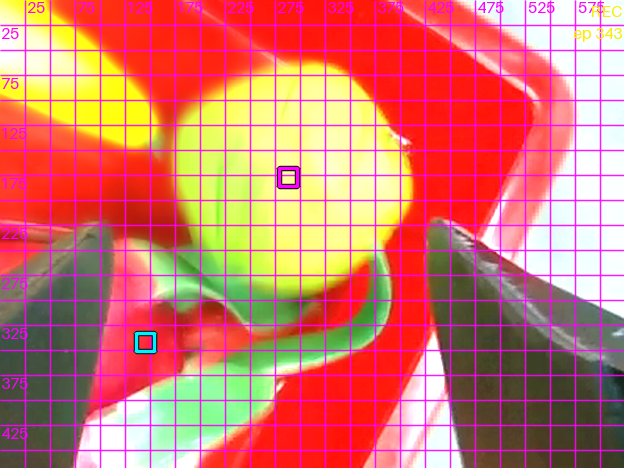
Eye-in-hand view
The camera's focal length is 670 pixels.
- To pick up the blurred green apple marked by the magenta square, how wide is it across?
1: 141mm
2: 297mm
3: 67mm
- 3
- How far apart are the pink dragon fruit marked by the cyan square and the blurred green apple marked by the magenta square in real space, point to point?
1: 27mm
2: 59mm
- 2
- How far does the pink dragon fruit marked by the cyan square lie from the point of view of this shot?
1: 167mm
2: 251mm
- 1
